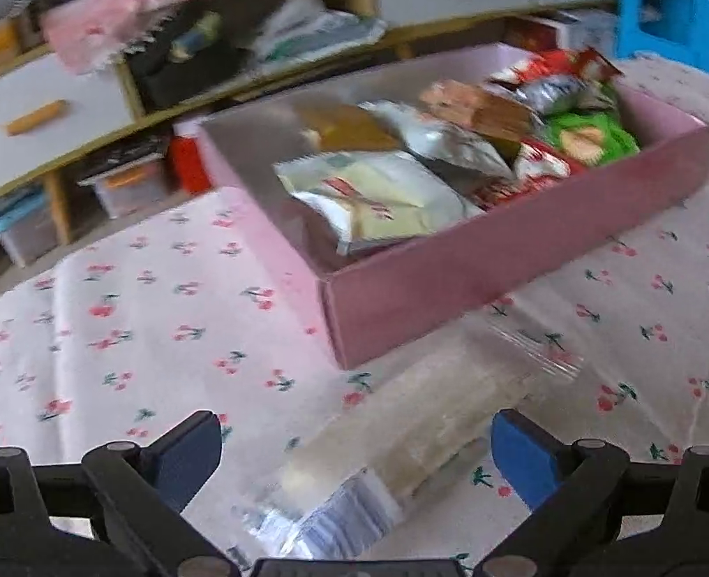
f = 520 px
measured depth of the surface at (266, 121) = 12.9 in
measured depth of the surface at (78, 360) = 9.0 in
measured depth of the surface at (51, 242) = 38.8 in
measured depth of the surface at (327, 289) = 6.8 in
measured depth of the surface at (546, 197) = 7.8 in
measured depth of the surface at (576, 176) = 8.0 in
